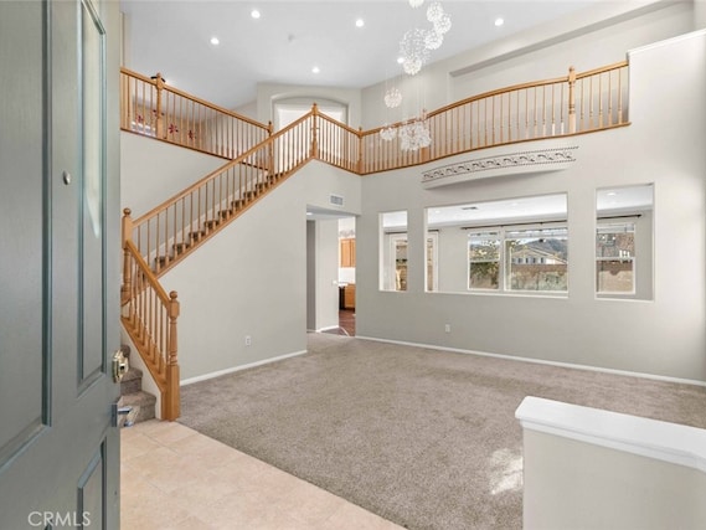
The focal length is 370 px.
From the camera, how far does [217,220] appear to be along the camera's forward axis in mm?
5258

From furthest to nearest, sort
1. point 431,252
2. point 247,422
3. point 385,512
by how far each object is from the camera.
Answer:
point 431,252 → point 247,422 → point 385,512

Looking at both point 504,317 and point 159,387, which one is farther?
point 504,317

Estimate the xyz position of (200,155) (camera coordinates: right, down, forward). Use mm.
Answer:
(-2404, -1716, 5729)

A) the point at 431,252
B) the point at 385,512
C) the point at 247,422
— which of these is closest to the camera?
the point at 385,512

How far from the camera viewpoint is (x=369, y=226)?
7.33 meters

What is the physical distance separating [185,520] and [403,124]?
5.08 meters

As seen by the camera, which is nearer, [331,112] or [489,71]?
[489,71]

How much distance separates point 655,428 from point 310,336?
656 centimetres

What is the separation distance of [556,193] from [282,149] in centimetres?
472

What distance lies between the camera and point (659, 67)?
4.84 metres

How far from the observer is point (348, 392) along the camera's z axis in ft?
13.7

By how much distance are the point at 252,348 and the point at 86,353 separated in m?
4.46

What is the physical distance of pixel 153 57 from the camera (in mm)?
7305

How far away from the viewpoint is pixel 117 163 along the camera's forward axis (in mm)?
1181

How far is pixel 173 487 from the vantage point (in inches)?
91.6

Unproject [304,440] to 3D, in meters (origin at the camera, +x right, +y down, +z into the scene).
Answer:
(-0.40, 1.42, 3.00)

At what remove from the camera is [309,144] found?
6.61 metres

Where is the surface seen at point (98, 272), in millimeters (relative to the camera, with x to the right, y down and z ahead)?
(-707, 20, 999)

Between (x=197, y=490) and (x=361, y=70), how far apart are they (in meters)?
8.01

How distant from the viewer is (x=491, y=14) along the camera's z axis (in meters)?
6.34

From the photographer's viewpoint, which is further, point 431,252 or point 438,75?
point 431,252

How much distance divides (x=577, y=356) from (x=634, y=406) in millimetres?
1431
